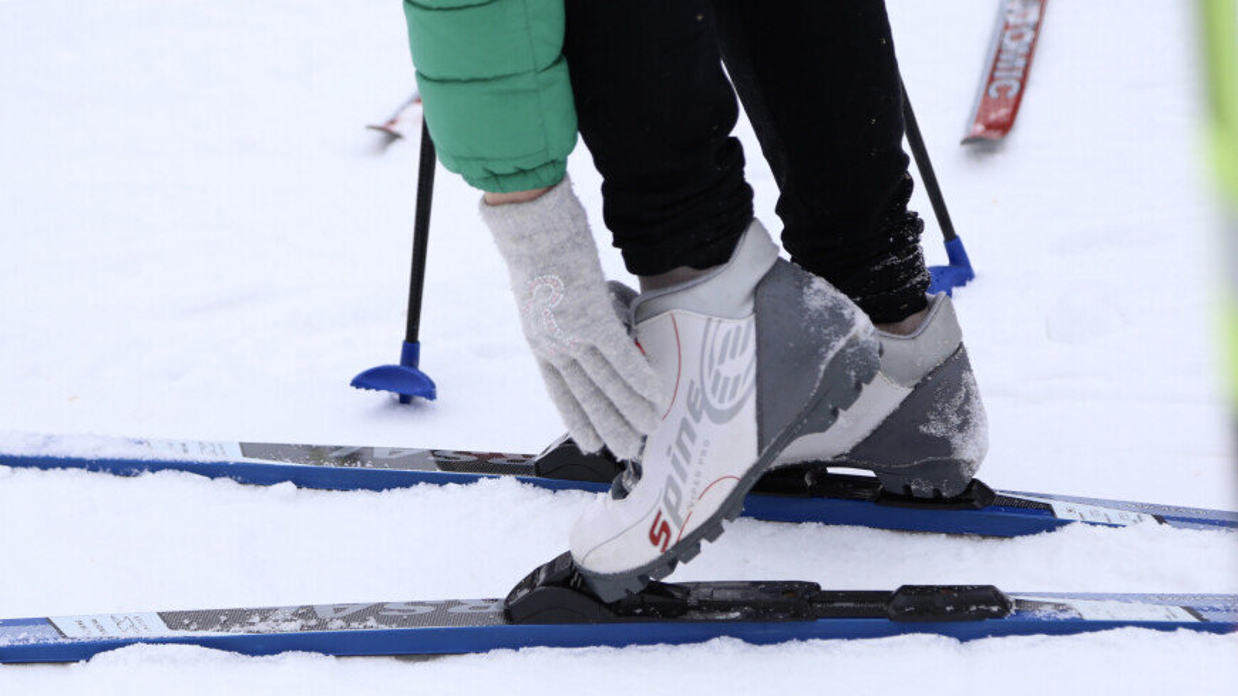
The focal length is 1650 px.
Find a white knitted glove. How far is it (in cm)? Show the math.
Pixel: (575, 323)
Edge pixels: (527, 204), (632, 457)
Span in pixels = sqrt((632 - 527)^2 + (457 - 204)^2) = 274 px
Physical span: about 17.1 cm
Distance from the camera = focal length * physical span / span in pixels = 1650 * 17.1 / 274 = 103.0 cm
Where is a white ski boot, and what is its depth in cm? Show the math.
Pixel: (722, 406)
Edge pixels: (599, 594), (810, 275)
Span in pixels = sqrt((810 - 599)^2 + (594 - 275)^2) = 382 px
Physical span: about 25.3 cm
Distance from the camera = focal length * physical span / span in pixels = 1650 * 25.3 / 382 = 109.3 cm
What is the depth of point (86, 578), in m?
1.257
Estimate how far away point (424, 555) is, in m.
1.273
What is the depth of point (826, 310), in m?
1.095
